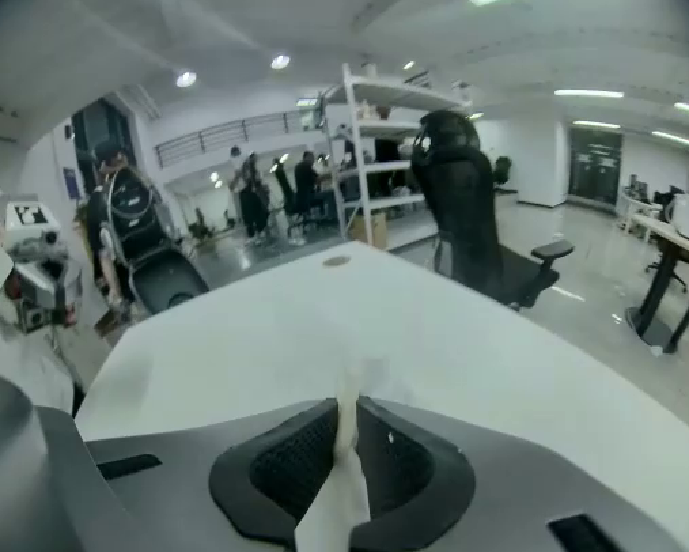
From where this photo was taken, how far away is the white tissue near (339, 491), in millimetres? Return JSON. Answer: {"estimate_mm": 85}
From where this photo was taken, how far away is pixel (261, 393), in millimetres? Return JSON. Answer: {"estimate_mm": 161}
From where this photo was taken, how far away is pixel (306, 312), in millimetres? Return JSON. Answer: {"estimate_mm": 271}
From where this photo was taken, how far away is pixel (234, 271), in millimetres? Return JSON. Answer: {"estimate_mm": 2333}
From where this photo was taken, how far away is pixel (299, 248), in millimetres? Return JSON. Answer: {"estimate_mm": 2620}
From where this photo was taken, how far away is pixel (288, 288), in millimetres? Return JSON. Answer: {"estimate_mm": 347}
